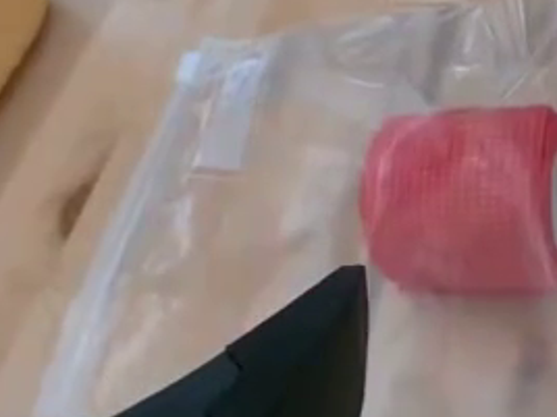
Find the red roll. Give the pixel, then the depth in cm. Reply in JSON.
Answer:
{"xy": [466, 196], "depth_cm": 17.8}

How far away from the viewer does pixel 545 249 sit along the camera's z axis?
175mm

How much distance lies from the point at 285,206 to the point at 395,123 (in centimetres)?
7.1

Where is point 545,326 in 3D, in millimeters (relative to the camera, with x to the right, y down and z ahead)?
(82, 37, 197)

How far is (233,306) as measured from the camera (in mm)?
247

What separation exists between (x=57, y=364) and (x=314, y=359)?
208 millimetres

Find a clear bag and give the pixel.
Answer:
[298,113]

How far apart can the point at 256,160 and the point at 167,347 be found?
78 millimetres

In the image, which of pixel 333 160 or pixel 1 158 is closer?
pixel 333 160

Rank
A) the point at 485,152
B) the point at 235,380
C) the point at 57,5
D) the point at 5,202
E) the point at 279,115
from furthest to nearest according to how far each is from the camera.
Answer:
the point at 57,5 → the point at 5,202 → the point at 279,115 → the point at 485,152 → the point at 235,380

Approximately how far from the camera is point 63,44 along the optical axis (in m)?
0.359

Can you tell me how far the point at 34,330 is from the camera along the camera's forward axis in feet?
0.909

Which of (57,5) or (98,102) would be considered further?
(57,5)

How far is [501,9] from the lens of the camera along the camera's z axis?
0.863ft

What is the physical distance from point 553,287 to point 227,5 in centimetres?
21.3

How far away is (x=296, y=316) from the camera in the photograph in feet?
0.278

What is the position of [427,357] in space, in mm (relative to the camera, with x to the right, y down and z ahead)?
(47, 47, 209)

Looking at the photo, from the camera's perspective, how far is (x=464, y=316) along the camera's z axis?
210 millimetres

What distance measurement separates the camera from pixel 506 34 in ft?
0.839
